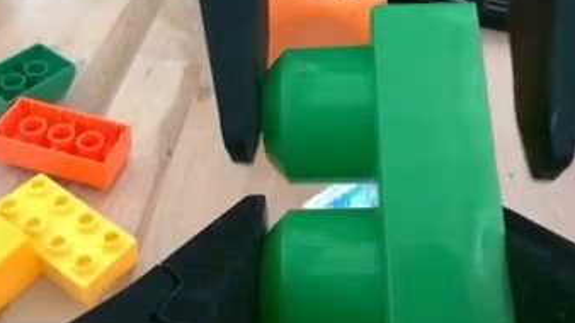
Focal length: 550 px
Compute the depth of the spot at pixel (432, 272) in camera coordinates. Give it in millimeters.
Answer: The depth is 83 mm.
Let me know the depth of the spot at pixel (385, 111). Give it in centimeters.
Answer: Roughly 9.1 cm from the viewpoint.
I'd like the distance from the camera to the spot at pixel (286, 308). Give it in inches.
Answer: Looks like 3.5 in.
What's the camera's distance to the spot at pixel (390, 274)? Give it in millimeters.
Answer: It's 84 mm away.
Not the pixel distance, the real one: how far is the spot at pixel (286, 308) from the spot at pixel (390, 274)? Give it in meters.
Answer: My estimate is 0.017 m.
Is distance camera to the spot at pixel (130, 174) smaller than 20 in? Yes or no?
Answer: yes
